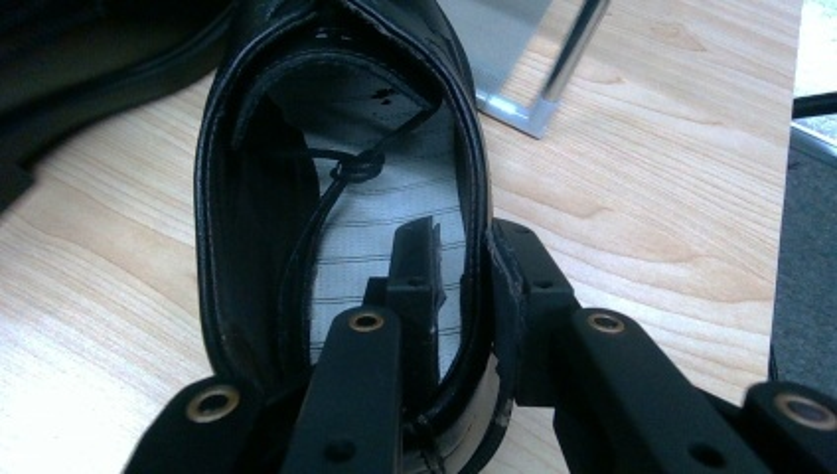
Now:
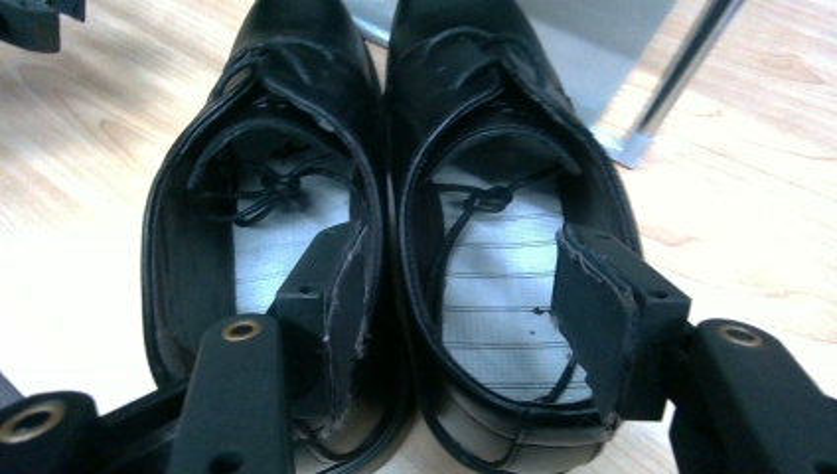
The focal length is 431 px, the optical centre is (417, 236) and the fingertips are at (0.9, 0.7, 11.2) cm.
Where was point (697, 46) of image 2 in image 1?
[589, 11]
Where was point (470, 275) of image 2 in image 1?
[347, 260]
